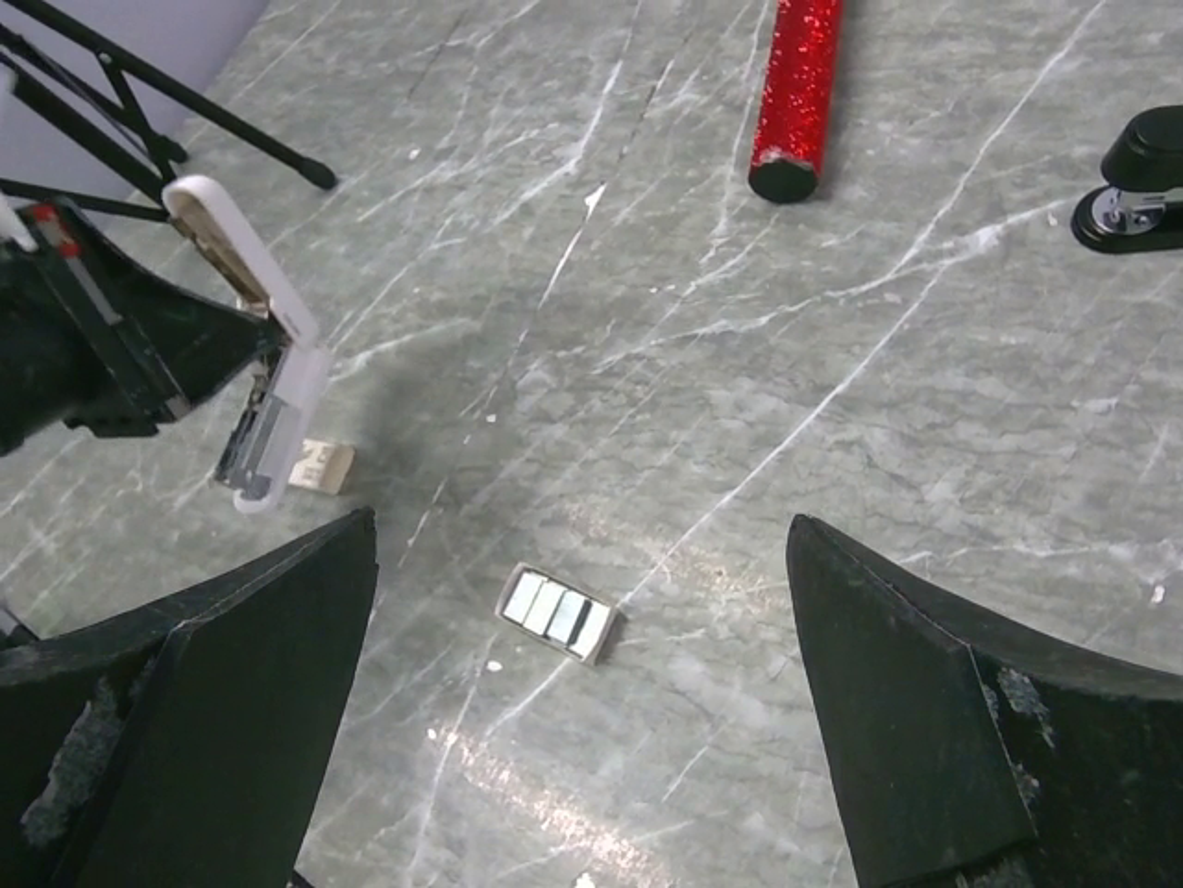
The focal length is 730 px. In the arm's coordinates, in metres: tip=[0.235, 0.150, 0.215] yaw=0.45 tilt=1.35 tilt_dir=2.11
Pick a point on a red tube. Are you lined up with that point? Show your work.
Red tube: at (799, 84)
Where the gripper would land if it went straight down: (769, 673)
Offset right in the picture ~ 0.054 m
Offset up in the picture ~ 0.309 m
Picture right, in the arm's axes = (cos(yaw), sin(yaw)) = (cos(0.45), sin(0.45)) = (0.900, 0.435)
Picture up, in the arm's axes = (-sin(yaw), cos(yaw)) = (-0.435, 0.900)
Move = offset right * picture right + offset up * picture up = 0.054 * (0.900, 0.435) + 0.309 * (-0.435, 0.900) = (-0.086, 0.302) m
Goal = tip + move = (0.235, 0.150) + (-0.086, 0.302) = (0.149, 0.452) m
Distance to move = sqrt((-0.086)**2 + 0.302**2) = 0.314 m
Lined up (within 0.02 m)? 0.314 >= 0.02, so no
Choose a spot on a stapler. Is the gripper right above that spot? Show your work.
Stapler: at (1132, 213)
Where the gripper would land if it went straight down: (769, 673)
Offset right in the picture ~ 0.189 m
Offset up in the picture ~ 0.193 m
Picture right, in the arm's axes = (cos(yaw), sin(yaw)) = (cos(0.45), sin(0.45)) = (0.900, 0.435)
Picture up, in the arm's axes = (-sin(yaw), cos(yaw)) = (-0.435, 0.900)
Move = offset right * picture right + offset up * picture up = 0.189 * (0.900, 0.435) + 0.193 * (-0.435, 0.900) = (0.086, 0.256) m
Goal = tip + move = (0.235, 0.150) + (0.086, 0.256) = (0.321, 0.406) m
Distance to move = sqrt(0.086**2 + 0.256**2) = 0.270 m
Lined up (within 0.02 m)? 0.270 >= 0.02, so no
